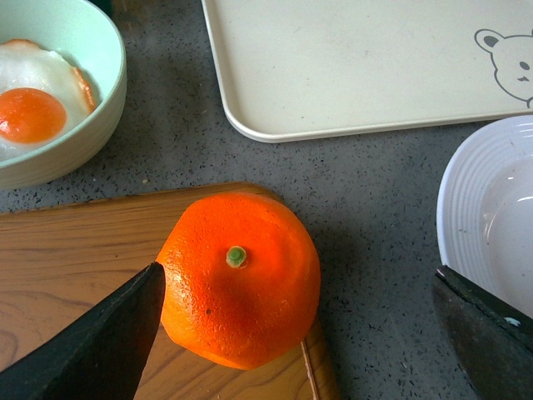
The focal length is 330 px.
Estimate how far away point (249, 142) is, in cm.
23.0
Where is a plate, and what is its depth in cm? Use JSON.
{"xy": [485, 192], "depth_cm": 20.2}
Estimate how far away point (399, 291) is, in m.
0.198
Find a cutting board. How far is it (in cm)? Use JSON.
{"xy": [67, 254], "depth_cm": 17.1}
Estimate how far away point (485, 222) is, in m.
0.206
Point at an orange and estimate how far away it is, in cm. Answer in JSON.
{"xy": [237, 314], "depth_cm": 11.7}
